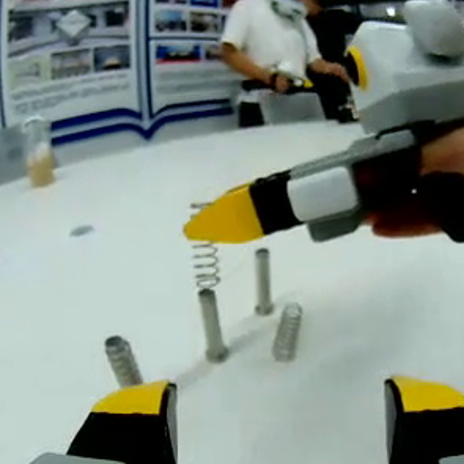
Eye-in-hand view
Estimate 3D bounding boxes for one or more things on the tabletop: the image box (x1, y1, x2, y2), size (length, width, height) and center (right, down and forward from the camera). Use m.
- metal rod: [198, 289, 228, 363], [0.012, 0.007, 0.057], [-0.014, 0.067, 0.222] m

